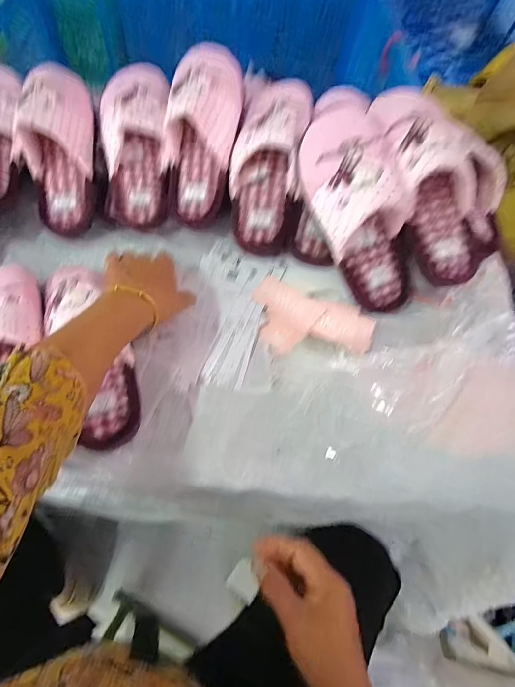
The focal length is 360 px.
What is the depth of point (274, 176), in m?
0.478
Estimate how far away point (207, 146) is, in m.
0.488
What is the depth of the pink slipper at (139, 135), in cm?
54.7
